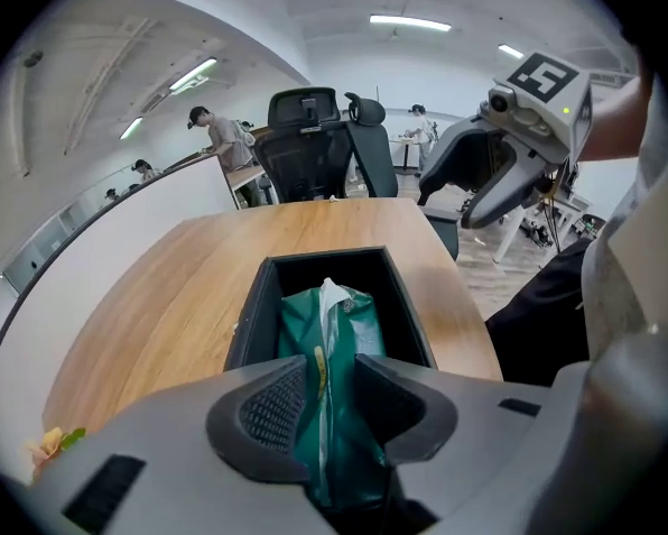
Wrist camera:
The distance between the lens and the box at (330, 256) is 17 cm.
Weighing the green tissue pack at (334, 330) against the surface at (312, 229) for camera distance, the nearer is the green tissue pack at (334, 330).
By my estimate, the surface at (370, 317) is 14 cm from the camera.
